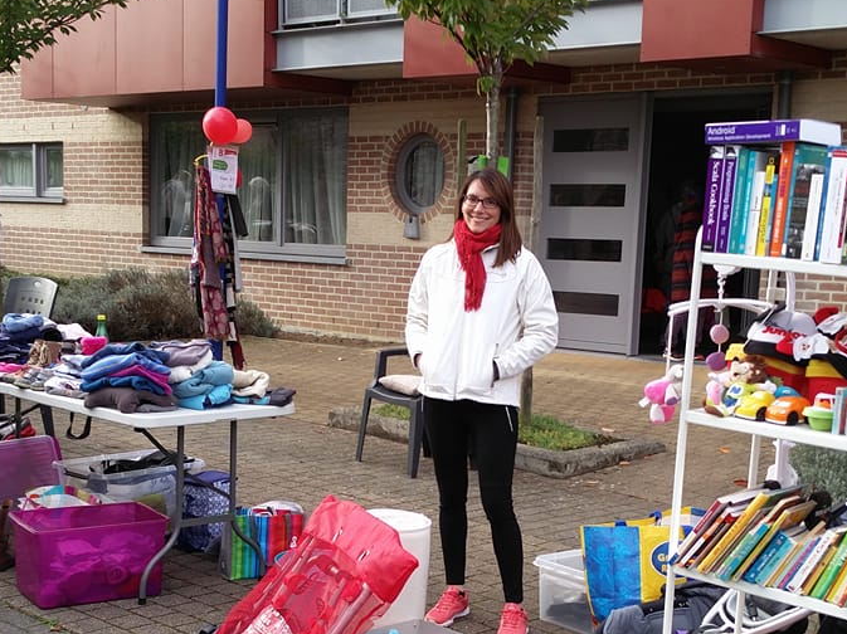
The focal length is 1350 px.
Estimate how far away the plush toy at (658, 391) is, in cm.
409.4
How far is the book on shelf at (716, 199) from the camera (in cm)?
361.1
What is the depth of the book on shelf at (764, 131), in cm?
345.7
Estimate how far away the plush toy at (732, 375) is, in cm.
373.8
